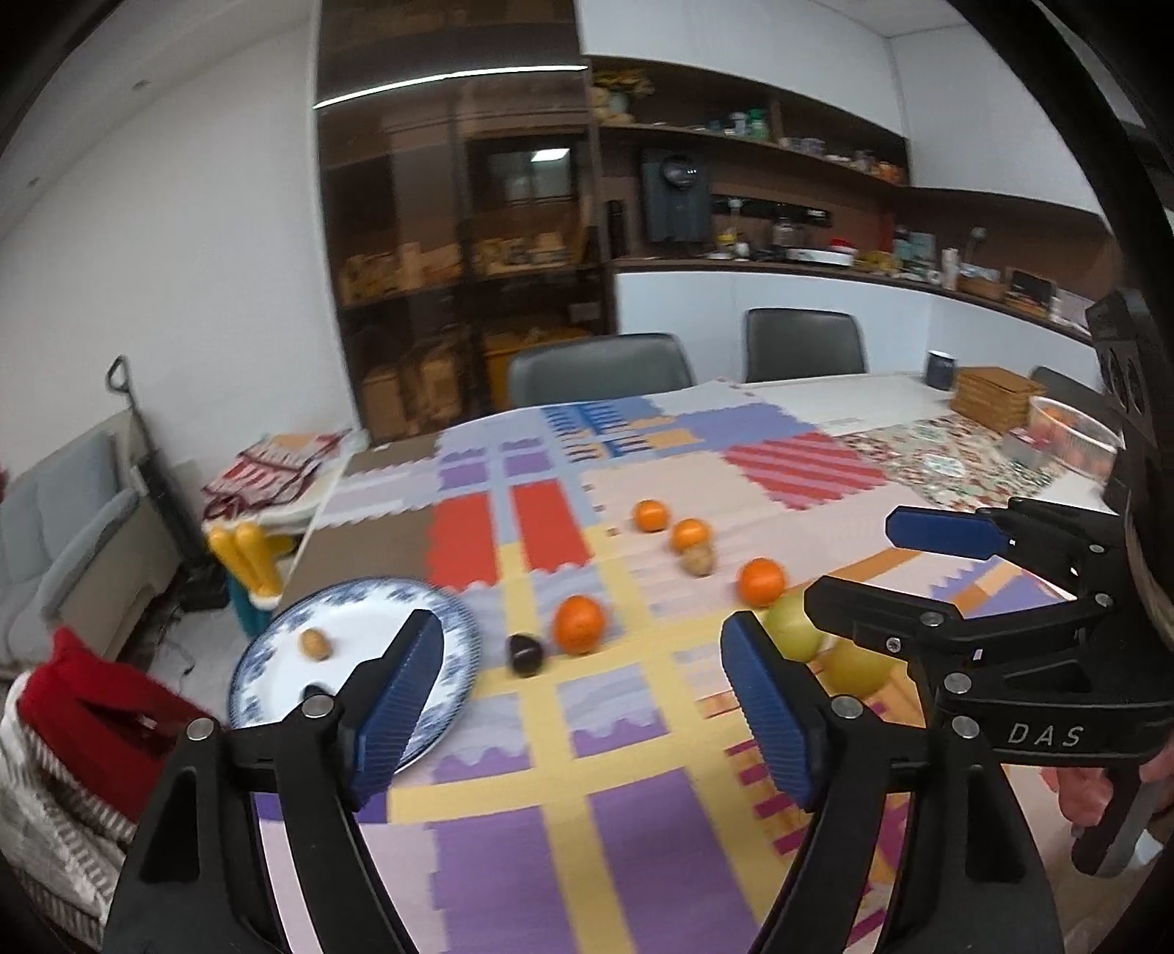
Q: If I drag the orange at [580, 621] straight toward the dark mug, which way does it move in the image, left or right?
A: right
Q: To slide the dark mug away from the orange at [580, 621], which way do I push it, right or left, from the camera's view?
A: right
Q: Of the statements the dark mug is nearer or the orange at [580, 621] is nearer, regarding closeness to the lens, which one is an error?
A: the dark mug is nearer
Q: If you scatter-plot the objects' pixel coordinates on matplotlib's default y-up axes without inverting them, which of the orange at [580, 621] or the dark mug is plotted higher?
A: the orange
